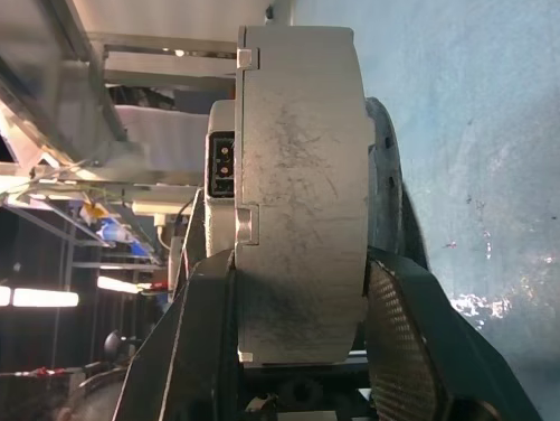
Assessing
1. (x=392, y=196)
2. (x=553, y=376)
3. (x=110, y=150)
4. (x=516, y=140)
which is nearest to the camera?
(x=392, y=196)

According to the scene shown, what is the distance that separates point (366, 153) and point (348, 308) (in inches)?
1.21

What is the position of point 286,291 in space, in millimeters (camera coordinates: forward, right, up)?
(88, 1, -16)

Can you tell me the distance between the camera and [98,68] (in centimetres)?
106.9

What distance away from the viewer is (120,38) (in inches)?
40.60

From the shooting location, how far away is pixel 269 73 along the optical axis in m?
0.094

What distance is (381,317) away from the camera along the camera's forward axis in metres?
0.080

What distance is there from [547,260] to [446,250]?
65 millimetres

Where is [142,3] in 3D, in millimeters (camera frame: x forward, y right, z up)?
(932, -297, 447)

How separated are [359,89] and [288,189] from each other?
0.027 m

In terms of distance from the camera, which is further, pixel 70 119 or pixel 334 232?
pixel 70 119

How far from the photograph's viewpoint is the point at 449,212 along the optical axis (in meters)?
0.227

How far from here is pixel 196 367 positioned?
6.2 cm

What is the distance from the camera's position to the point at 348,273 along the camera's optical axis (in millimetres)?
86

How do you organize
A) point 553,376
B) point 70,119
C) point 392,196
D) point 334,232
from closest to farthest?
point 334,232, point 392,196, point 553,376, point 70,119

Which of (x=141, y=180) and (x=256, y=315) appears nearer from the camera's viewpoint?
(x=256, y=315)

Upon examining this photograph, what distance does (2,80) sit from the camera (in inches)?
24.48

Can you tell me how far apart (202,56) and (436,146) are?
3.166ft

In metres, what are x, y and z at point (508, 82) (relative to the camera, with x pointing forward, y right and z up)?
(0.190, 0.094, 0.053)

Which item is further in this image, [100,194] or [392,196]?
[100,194]

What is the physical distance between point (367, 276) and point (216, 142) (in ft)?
0.154

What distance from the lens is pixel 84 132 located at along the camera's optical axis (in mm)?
1023
